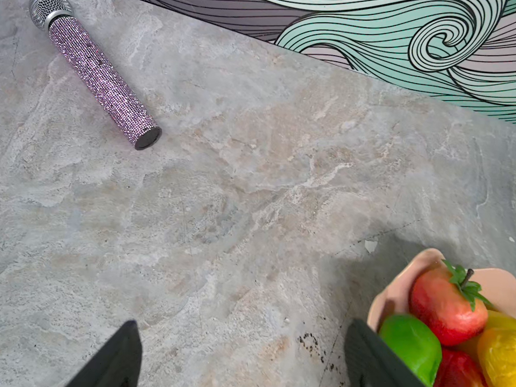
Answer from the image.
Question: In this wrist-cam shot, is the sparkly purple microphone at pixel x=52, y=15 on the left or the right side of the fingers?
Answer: left

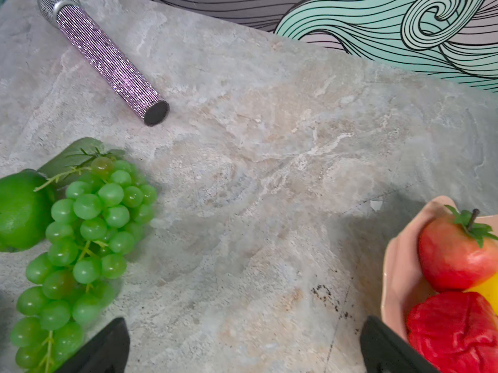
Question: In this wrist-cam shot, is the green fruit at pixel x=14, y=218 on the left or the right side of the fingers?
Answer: left

